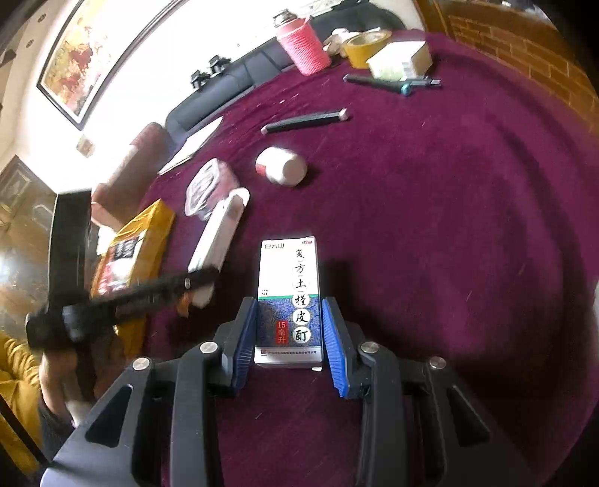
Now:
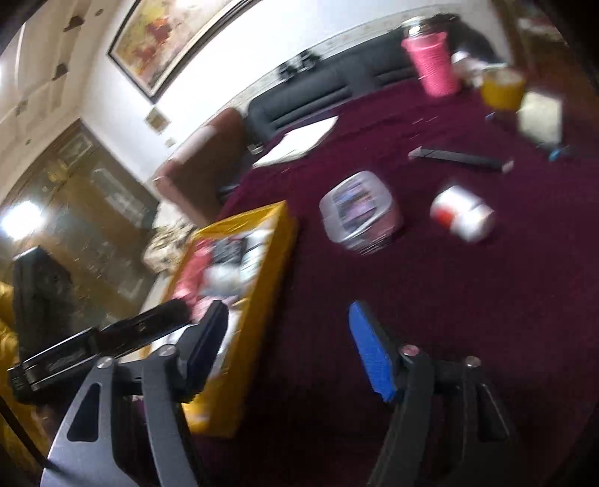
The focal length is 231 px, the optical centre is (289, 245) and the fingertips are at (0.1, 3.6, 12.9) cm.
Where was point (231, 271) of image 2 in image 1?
[125, 263]
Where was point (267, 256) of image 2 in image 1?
[145, 244]
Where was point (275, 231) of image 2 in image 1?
[152, 224]
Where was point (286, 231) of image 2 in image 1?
[163, 222]
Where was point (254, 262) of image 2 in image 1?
[137, 252]
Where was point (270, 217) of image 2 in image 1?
[152, 214]
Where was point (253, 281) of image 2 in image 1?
[133, 264]
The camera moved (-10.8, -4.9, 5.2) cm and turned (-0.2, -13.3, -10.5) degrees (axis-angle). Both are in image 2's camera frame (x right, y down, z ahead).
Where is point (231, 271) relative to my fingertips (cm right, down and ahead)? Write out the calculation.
In image 1: (125, 263)
Lens distortion: too large to triangulate
Estimated depth ≈ 30.4 cm
Right of the camera ≈ -7.9 cm
Down from the camera ≈ 3.4 cm
Offset = (right, down, depth) - fingertips = (-7.9, 3.4, 30.4) - (0.1, 3.6, 12.9) = (-8.0, -0.2, 17.5) cm
Between the fingers? no
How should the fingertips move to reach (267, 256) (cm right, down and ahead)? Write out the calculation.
In image 1: (145, 244)
Lens distortion: too large to triangulate
Estimated depth ≈ 28.0 cm
Right of the camera ≈ -2.8 cm
Down from the camera ≈ 1.2 cm
Offset = (right, down, depth) - fingertips = (-2.8, 1.2, 28.0) - (0.1, 3.6, 12.9) = (-2.9, -2.4, 15.1) cm
Between the fingers? no
